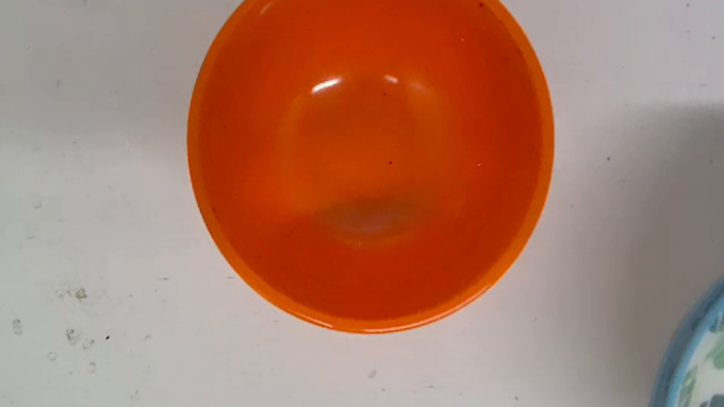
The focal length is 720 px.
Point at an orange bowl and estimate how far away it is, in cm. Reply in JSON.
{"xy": [367, 117], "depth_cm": 26.4}
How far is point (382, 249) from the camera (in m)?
0.255
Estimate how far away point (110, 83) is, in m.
0.287
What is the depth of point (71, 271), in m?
0.278
